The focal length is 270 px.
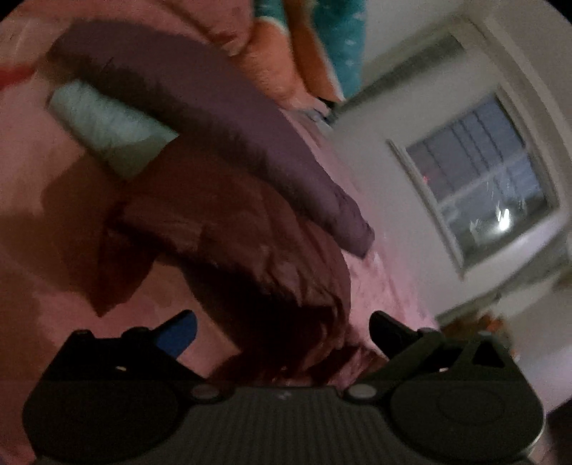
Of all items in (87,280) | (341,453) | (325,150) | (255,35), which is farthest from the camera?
(325,150)

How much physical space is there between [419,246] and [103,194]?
2634mm

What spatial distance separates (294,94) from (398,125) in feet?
6.284

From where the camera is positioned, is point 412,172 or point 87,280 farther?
point 412,172

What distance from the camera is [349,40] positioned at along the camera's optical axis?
0.536 meters

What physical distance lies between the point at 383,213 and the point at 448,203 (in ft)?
2.398

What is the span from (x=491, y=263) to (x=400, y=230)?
104.7 cm

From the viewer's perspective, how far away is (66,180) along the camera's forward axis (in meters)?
0.176

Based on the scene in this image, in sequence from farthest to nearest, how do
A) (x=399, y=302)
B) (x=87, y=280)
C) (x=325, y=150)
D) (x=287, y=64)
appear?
(x=325, y=150) > (x=399, y=302) > (x=287, y=64) > (x=87, y=280)

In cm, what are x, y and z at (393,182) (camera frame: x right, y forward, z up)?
(105.1, 237.5, 71.7)

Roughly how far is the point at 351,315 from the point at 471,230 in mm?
2521

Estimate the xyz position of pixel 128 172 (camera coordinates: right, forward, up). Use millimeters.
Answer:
(-159, 224, 84)

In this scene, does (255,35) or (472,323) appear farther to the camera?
(472,323)

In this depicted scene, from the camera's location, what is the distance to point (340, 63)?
641 mm

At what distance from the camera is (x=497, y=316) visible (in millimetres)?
2037

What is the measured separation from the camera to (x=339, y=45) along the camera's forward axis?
54.9 centimetres

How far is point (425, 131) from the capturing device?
7.063 ft

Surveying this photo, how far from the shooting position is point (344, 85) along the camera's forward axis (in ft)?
2.684

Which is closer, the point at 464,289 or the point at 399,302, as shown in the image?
the point at 399,302

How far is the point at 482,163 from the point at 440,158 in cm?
48.1

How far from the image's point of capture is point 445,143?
2.180 m

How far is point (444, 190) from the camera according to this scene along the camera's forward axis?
2.295 m

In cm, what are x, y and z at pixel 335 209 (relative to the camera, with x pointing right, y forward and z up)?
(6.6, 34.3, 6.1)
